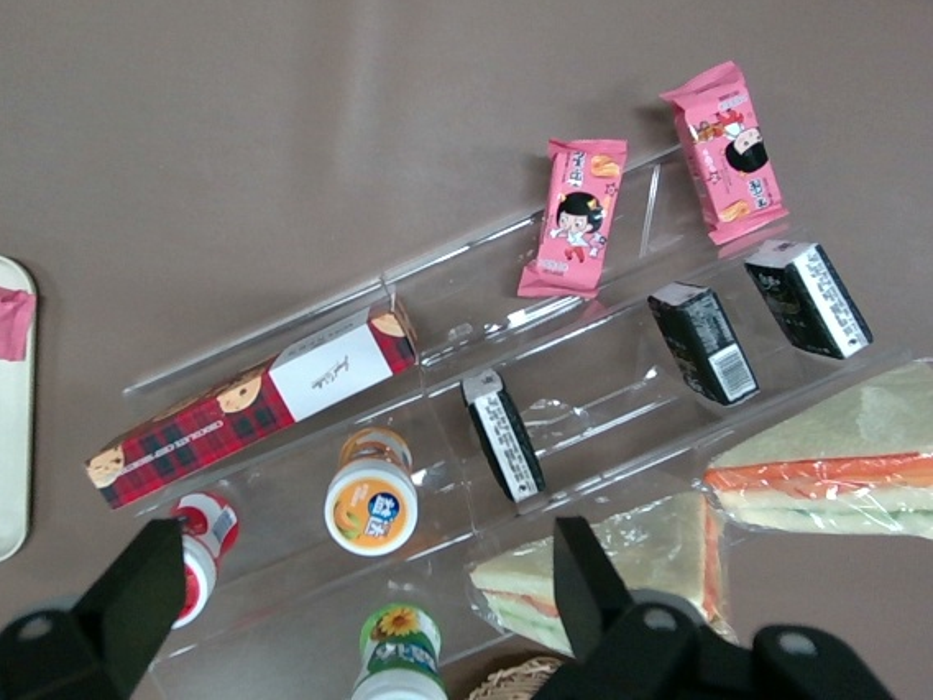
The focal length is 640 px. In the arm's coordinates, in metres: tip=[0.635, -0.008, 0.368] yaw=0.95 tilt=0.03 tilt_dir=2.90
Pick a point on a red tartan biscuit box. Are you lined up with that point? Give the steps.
Red tartan biscuit box: at (365, 347)
Spot straight below the gripper: (406, 345)
Error right in the picture ≈ -0.027 m
Error up in the picture ≈ -0.001 m
Picture right, in the arm's axes = (cos(yaw), sin(yaw)) = (cos(0.95), sin(0.95)) = (0.582, 0.813)
Picture up, in the arm's axes = (-sin(yaw), cos(yaw)) = (-0.813, 0.582)
Move = error right · picture right + error up · picture up = -0.027 · (0.582, 0.813) + (-0.001) · (-0.813, 0.582) = (-0.015, -0.023) m
New position = tip + move = (0.635, -0.008) + (-0.015, -0.023) = (0.620, -0.031) m
Distance to move = √((-0.015)² + (-0.023)²) = 0.027 m
Lined up (within 0.02 m)? 0.027 ≥ 0.02, so no
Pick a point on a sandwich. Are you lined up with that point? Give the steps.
Sandwich: at (846, 465)
Spot straight below the gripper: (406, 345)
Error right in the picture ≈ 0.231 m
Error up in the picture ≈ -0.053 m
Picture right, in the arm's axes = (cos(yaw), sin(yaw)) = (cos(0.95), sin(0.95)) = (0.582, 0.813)
Picture up, in the arm's axes = (-sin(yaw), cos(yaw)) = (-0.813, 0.582)
Move = error right · picture right + error up · picture up = 0.231 · (0.582, 0.813) + (-0.053) · (-0.813, 0.582) = (0.178, 0.157) m
New position = tip + move = (0.635, -0.008) + (0.178, 0.157) = (0.813, 0.149) m
Distance to move = √(0.178² + 0.157²) = 0.237 m
Lined up (within 0.02 m)? 0.237 ≥ 0.02, so no
